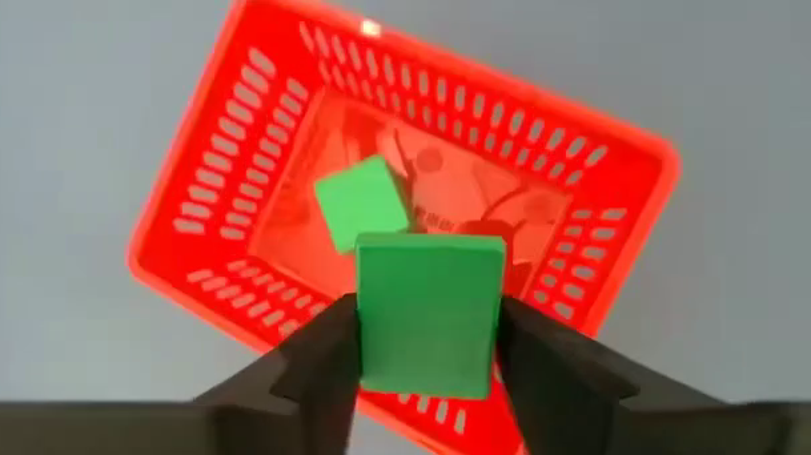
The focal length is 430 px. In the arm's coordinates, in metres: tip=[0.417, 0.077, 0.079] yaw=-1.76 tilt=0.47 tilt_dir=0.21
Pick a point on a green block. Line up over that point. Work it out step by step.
Green block: pixel (429, 314)
Where the gripper would land: (428, 319)
Error right in the image: about 0.003 m
Error up in the image: about 0.003 m
Image right, in the arm's axes = (cos(yaw), sin(yaw)) = (cos(-1.76), sin(-1.76)) = (-0.188, -0.982)
Image up, in the arm's axes = (-sin(yaw), cos(yaw)) = (0.982, -0.188)
Move = error right * image right + error up * image up = 0.003 * (-0.188, -0.982) + 0.003 * (0.982, -0.188) = (0.002, -0.004) m
Goal = tip + move = (0.417, 0.077) + (0.002, -0.004) = (0.419, 0.073) m
Length of the move = sqrt(0.002^2 + (-0.004)^2) = 0.004 m
Lined up before moving (within 0.02 m)? 0.004 < 0.02, so yes
